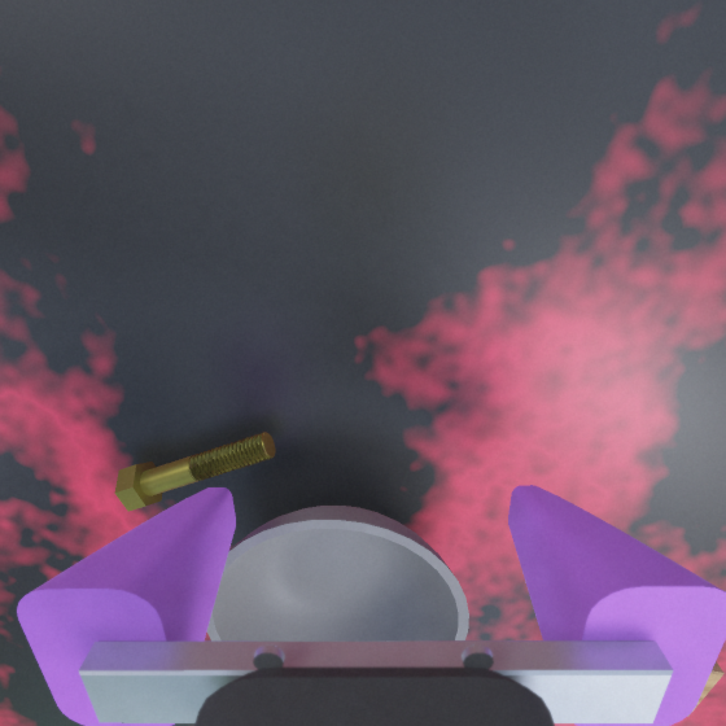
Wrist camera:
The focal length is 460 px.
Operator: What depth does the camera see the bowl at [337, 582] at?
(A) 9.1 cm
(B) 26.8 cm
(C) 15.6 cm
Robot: (C)
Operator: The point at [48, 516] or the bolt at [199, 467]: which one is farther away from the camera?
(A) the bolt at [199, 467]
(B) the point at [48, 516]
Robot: (B)
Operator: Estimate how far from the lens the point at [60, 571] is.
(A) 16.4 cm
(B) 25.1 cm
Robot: (A)
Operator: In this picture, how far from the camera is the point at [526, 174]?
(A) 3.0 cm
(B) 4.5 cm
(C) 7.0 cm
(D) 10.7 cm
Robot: (D)
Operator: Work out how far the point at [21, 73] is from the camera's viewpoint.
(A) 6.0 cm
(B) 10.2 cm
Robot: (B)
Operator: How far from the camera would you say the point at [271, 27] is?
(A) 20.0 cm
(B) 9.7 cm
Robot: (B)
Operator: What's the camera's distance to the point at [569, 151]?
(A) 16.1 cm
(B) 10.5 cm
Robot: (B)
